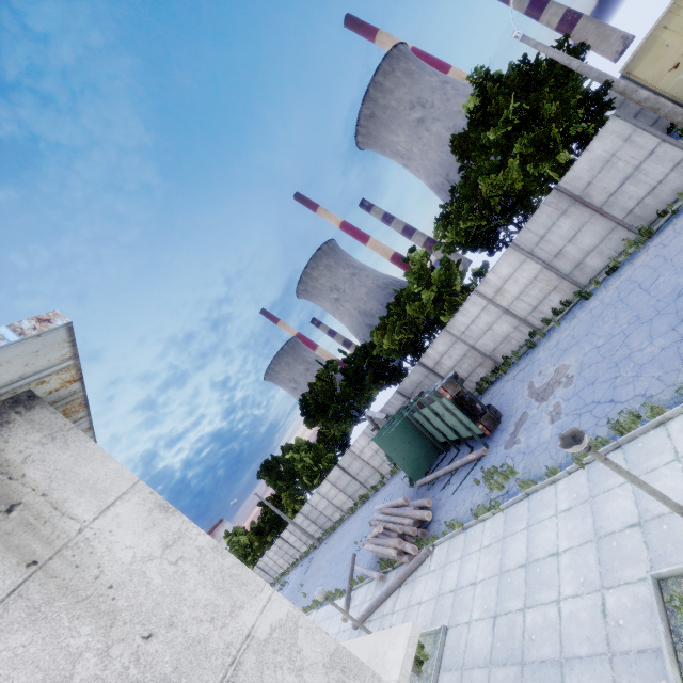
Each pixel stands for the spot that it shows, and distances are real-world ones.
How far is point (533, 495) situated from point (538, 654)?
152 inches

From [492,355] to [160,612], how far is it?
19028 mm

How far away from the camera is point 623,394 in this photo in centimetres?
884

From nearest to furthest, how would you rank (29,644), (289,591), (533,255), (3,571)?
1. (29,644)
2. (3,571)
3. (533,255)
4. (289,591)

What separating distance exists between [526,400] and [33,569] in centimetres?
1478

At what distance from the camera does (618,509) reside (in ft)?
22.7

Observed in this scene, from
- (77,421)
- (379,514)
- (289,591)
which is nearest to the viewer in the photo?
(77,421)

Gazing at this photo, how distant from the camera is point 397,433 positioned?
1912 centimetres

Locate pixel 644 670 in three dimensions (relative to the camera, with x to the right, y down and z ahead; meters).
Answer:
(4.38, 4.77, 4.95)

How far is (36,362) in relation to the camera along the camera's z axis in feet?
9.36

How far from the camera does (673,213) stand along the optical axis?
474 inches

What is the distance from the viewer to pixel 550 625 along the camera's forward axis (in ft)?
22.0

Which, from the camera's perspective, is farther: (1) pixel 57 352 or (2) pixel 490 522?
(2) pixel 490 522

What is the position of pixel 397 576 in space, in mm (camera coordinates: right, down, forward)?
(2219, 9318, 13523)

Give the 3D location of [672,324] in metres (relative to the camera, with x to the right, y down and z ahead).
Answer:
(8.52, -0.43, 8.78)

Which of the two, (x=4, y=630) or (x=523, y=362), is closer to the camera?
(x=4, y=630)

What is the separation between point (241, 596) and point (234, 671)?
40 centimetres

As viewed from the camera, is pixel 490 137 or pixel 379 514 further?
pixel 379 514

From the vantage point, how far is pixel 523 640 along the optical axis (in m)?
7.05

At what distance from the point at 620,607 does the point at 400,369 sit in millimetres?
24303

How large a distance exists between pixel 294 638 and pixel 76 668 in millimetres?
1316

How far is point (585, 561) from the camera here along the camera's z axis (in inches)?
271

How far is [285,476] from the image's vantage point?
40.2 metres
